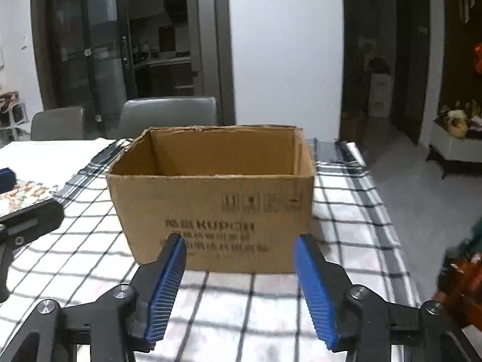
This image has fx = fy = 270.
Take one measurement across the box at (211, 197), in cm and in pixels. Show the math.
True size ≈ 20.8 cm
Edge pixels: (211, 126), (211, 272)
Size in the image = 272 - 126 = 146 px
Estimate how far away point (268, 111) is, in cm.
149.8
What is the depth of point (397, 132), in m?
2.779
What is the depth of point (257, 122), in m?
1.540
